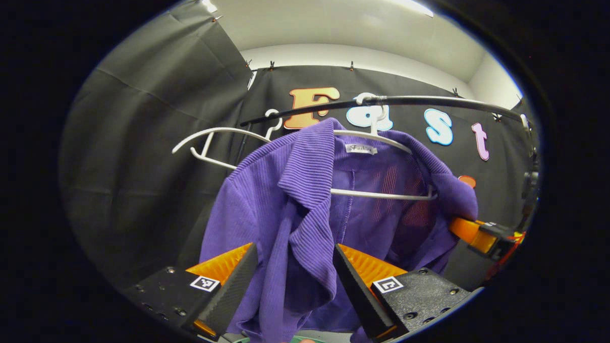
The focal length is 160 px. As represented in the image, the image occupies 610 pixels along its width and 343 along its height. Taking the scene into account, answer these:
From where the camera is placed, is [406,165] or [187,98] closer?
[406,165]

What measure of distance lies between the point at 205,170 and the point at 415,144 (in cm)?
76.9

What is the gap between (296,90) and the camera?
31.41 inches

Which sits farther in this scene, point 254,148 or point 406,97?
point 254,148

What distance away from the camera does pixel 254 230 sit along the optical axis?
0.538 feet

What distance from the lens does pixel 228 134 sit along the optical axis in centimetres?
80.0

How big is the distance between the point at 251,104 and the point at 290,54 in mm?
912

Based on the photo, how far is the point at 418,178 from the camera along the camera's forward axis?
198 mm

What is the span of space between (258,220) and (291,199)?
5.2 centimetres

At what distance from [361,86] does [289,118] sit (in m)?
0.461

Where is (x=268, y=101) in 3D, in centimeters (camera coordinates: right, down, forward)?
(-21.1, -46.3, 84.1)

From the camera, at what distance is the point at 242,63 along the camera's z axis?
769 millimetres

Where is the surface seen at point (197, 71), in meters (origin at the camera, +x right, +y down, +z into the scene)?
(-0.470, -0.503, 0.455)

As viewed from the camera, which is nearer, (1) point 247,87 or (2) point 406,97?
(2) point 406,97

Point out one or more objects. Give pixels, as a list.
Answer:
- curved black rail (430, 101)
- thin white hanger (375, 193)

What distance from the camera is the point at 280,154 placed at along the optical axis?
182 mm

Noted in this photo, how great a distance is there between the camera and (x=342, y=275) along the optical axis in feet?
0.341

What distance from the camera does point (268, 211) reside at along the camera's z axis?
6.87 inches
